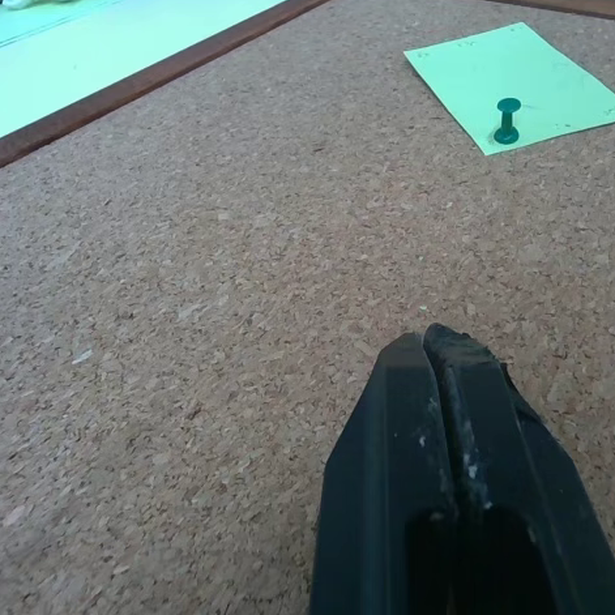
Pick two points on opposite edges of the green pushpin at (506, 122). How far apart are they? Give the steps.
Physical size ≈ 1.4 cm
Endpoints: (506, 144), (508, 98)
Apparent size = sqrt((508 - 506)^2 + (144 - 98)^2) = 46 px
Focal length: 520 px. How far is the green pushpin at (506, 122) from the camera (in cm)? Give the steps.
Distance from the camera = focal length * physical size / apparent size = 520 * 1.4 / 46 = 15.8 cm
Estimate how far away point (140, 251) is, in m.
0.143
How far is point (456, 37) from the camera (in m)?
0.217
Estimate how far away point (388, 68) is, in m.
0.204
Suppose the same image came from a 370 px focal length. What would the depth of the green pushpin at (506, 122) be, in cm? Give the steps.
Distance from the camera = focal length * physical size / apparent size = 370 * 1.4 / 46 = 11.3 cm
